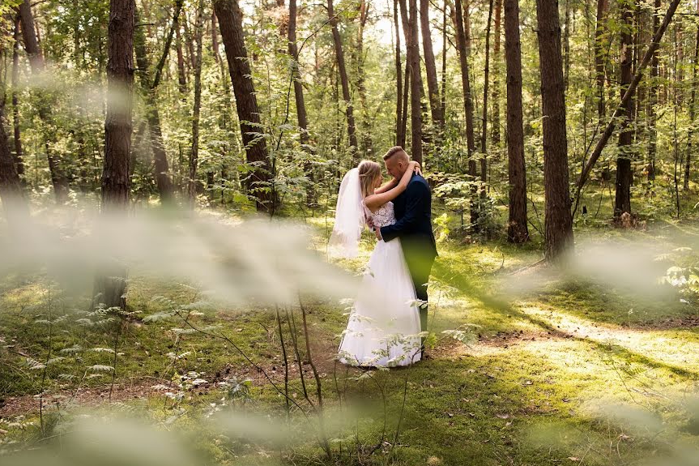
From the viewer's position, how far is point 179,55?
75.7ft

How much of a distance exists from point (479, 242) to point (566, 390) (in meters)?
7.83

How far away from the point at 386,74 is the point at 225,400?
3238cm

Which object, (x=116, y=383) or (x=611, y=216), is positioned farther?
(x=611, y=216)

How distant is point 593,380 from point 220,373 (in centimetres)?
398

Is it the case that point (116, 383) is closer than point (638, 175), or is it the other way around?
point (116, 383)

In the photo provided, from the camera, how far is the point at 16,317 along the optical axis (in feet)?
22.3

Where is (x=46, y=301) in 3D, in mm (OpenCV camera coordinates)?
(-4132, 939, 7207)

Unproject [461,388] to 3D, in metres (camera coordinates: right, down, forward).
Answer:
(1.14, 1.59, 5.43)

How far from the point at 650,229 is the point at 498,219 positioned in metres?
3.55

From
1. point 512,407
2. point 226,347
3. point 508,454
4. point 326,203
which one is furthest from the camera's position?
point 326,203

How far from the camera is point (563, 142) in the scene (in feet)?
29.6

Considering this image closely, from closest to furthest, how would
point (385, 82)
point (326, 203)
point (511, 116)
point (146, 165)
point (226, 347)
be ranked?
1. point (226, 347)
2. point (511, 116)
3. point (326, 203)
4. point (146, 165)
5. point (385, 82)

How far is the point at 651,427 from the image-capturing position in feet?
13.4

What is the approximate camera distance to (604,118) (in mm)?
11234

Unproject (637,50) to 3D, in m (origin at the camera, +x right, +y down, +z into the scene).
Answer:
(7.86, -4.97, 14.49)

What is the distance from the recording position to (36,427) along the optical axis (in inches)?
158

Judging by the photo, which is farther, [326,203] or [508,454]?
[326,203]

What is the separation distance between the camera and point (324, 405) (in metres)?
4.97

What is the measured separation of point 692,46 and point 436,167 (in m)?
14.6

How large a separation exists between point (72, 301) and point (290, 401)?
389 cm

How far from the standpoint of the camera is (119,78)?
6.64 metres

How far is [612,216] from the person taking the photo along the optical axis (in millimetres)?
14508
